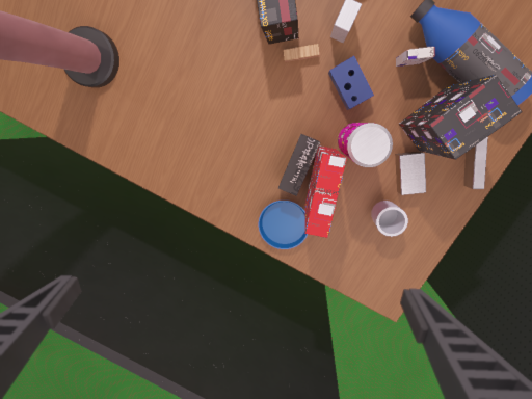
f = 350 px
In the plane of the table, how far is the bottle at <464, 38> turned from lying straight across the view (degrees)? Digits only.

41

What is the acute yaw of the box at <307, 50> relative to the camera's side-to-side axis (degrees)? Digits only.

8

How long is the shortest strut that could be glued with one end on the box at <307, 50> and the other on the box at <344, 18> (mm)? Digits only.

21

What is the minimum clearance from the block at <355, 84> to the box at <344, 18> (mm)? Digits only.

26

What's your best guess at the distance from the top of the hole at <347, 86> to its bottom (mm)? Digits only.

21

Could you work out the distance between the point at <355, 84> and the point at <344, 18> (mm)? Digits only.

90

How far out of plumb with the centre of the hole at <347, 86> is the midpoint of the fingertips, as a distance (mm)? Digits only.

130

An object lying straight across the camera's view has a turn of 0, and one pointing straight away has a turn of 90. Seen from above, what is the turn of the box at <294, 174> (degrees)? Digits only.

68

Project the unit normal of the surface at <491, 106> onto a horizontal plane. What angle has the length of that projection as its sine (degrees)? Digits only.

0

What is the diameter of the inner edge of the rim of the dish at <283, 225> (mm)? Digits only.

81

